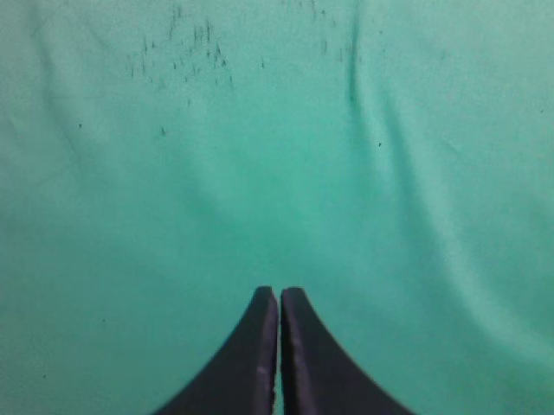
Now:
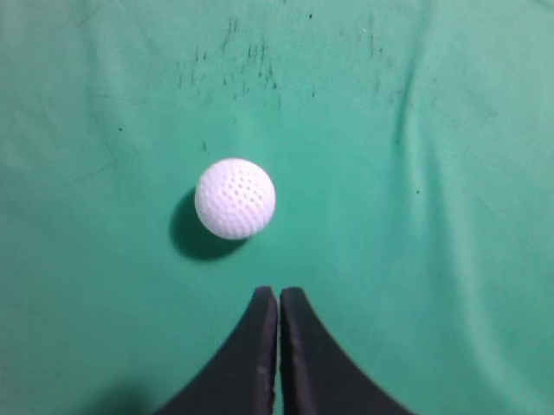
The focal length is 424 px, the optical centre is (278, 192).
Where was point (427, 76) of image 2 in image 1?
[373, 29]
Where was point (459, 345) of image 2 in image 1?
[446, 295]
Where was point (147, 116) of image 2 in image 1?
[104, 110]
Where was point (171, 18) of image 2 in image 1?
[117, 14]
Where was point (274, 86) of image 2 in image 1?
[223, 62]
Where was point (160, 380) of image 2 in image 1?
[145, 369]
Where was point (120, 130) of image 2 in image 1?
[80, 126]
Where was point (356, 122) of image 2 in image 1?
[308, 85]
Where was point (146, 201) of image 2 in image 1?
[112, 191]
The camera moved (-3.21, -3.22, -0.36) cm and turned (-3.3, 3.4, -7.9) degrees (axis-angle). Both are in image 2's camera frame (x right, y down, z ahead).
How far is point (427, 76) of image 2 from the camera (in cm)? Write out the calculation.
Match in image 1: (373, 29)
Lens distortion: small
With the camera's turn undone = (373, 29) rotated by (3.3, -3.4, 7.9) degrees = (372, 16)
Disparity in y = 16 - 76 = -60 px
Pixels from centre = 16 - 192 = -176 px
Depth = (focal length * move down - pixels from centre * move ahead) / disparity = (424 * (-3.22) - (-176) * (-0.36)) / (-60) = (-1365.28 - 63.36) / (-60) = -1428.64 / (-60) = 23.8 cm
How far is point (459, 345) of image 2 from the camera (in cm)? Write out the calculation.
Match in image 1: (446, 295)
Lens distortion: small
With the camera's turn undone = (446, 295) rotated by (3.3, -3.4, 7.9) degrees = (402, 287)
Disparity in y = 287 - 345 = -58 px
Pixels from centre = 287 - 192 = 95 px
Depth = (focal length * move down - pixels from centre * move ahead) / disparity = (424 * (-3.22) - 95 * (-0.36)) / (-58) = (-1365.28 - (-34.2)) / (-58) = -1331.08 / (-58) = 22.9 cm
